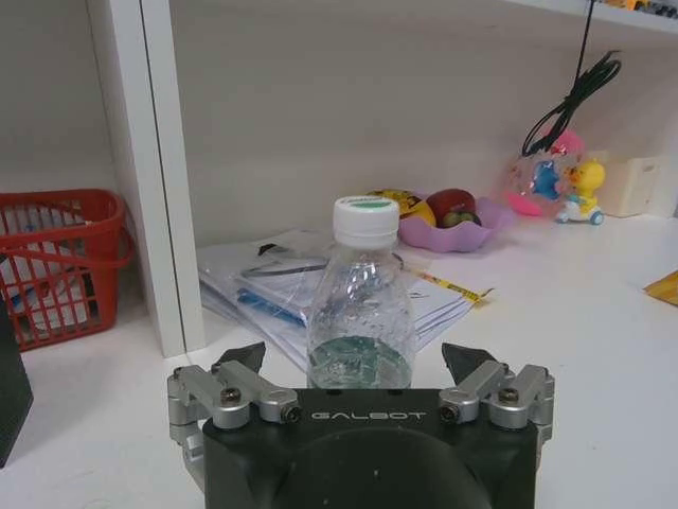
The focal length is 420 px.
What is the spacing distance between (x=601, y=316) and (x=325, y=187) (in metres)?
0.422

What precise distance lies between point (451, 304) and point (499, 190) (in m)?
0.541

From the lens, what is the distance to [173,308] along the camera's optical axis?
1.188ft

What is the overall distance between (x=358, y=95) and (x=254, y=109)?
0.574ft

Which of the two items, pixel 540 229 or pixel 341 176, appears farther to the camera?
pixel 540 229

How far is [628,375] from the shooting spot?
1.197 ft

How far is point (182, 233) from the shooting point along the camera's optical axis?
0.345 meters

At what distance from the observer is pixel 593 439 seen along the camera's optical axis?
0.968ft

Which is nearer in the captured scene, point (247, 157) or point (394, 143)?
point (247, 157)

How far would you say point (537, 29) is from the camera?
616mm

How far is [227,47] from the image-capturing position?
0.532 metres

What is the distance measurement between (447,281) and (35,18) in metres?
0.549

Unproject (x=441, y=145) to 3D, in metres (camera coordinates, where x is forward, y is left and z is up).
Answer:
(0.779, -0.201, 0.210)

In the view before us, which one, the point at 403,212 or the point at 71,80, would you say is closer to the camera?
the point at 71,80

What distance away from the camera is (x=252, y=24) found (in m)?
0.539

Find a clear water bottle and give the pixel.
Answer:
[362,308]

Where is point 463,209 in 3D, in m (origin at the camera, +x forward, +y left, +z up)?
(0.695, -0.216, 0.080)

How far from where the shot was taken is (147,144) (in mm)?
310
